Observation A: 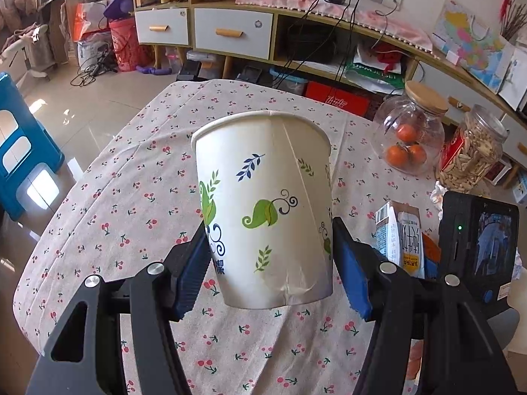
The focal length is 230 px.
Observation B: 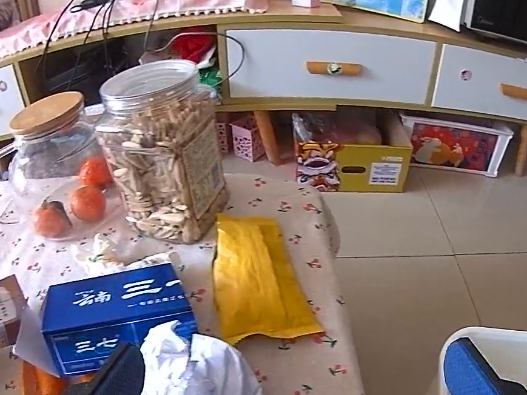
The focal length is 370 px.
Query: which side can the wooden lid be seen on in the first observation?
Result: right
